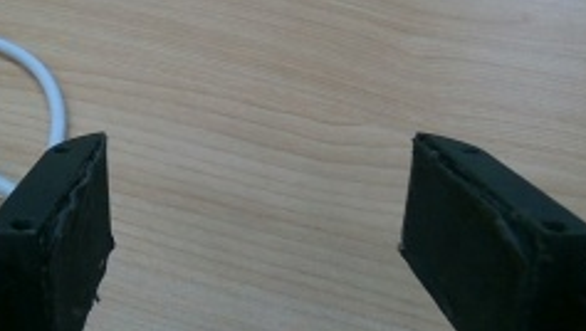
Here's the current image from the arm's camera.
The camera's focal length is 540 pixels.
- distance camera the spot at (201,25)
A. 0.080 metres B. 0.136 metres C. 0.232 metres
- C
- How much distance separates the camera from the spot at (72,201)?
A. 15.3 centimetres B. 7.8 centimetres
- B
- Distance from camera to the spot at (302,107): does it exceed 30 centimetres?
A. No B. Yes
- A
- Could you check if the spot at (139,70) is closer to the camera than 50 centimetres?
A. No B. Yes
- B
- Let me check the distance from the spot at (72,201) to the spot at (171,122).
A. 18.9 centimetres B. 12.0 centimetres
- B
